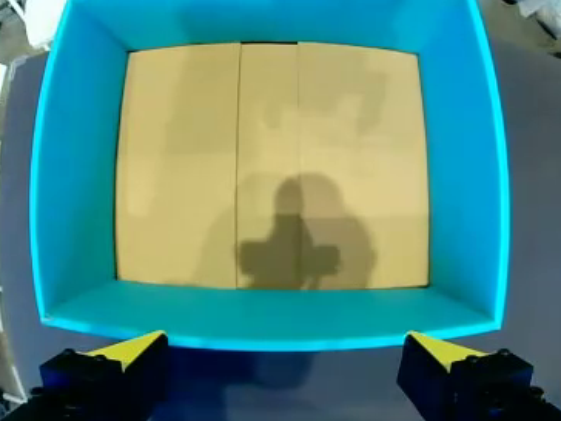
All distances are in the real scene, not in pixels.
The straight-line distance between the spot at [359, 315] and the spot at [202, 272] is 174 mm.
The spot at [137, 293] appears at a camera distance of 295 mm.
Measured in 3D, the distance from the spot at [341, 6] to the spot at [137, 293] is 342 mm.
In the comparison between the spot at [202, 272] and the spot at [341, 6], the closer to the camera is the spot at [341, 6].
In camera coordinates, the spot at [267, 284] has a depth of 338 mm.
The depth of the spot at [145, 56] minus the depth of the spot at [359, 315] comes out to 92 mm.
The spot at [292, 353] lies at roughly 342 mm from the camera.
